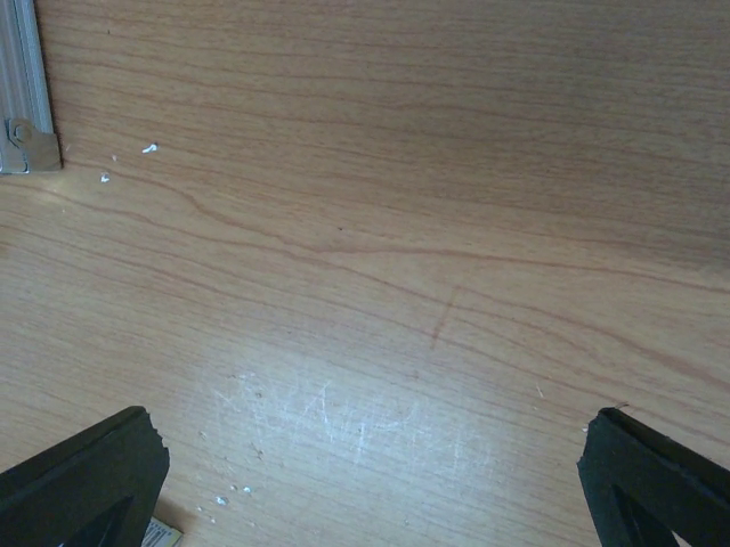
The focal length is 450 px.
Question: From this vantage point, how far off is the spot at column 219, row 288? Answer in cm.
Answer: about 17.4 centimeters

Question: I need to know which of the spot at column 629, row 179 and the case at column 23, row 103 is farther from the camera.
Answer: the case at column 23, row 103

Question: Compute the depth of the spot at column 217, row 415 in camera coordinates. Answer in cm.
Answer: about 18.6 centimeters

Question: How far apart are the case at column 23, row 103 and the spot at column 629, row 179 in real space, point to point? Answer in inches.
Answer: about 8.3 inches

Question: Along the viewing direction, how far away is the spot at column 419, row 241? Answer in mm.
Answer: about 153 millimeters

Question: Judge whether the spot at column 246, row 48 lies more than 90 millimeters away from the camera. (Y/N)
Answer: Y

